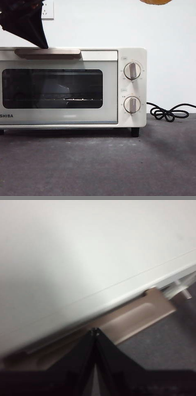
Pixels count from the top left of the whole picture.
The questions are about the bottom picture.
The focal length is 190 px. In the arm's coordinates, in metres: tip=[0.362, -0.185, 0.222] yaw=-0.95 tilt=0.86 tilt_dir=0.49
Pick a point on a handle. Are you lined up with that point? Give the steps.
Handle: at (137, 319)
Spot straight below the gripper: (95, 343)
Gap right in the picture: about 0.037 m
Gap up in the picture: about 0.024 m
Picture right, in the arm's axes = (cos(yaw), sin(yaw)) = (cos(-0.95), sin(-0.95)) = (0.582, -0.813)
Picture up, in the arm's axes = (-sin(yaw), cos(yaw)) = (0.813, 0.582)
Move = gap right * picture right + gap up * picture up = 0.037 * (0.582, -0.813) + 0.024 * (0.813, 0.582) = (0.041, -0.016) m
New position = tip + move = (0.362, -0.185) + (0.041, -0.016) = (0.403, -0.201) m
Length of the move = sqrt(0.041^2 + (-0.016)^2) = 0.044 m
Lined up (within 0.02 m)? 0.044 >= 0.02, so no
